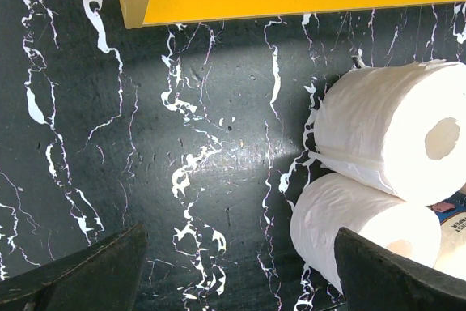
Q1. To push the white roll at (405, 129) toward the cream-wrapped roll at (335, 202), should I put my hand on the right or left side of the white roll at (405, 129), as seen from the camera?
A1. right

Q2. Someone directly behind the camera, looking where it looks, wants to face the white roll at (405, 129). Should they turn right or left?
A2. right

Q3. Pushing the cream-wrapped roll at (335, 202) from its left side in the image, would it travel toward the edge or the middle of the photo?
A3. the edge

